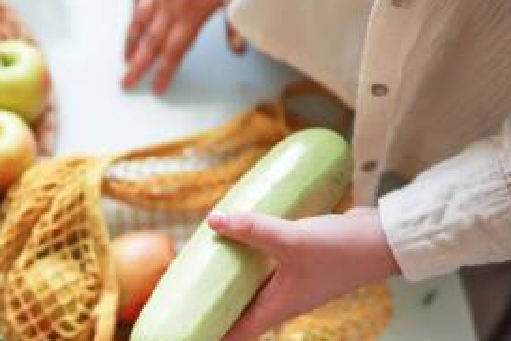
object length the onion @ (139, 268) - 7.9cm.
